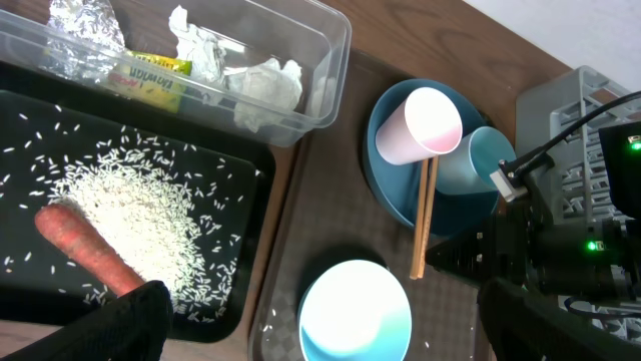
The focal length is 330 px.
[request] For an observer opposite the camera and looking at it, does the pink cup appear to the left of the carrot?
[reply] yes
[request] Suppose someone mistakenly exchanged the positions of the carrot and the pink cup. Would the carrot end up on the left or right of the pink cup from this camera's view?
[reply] right
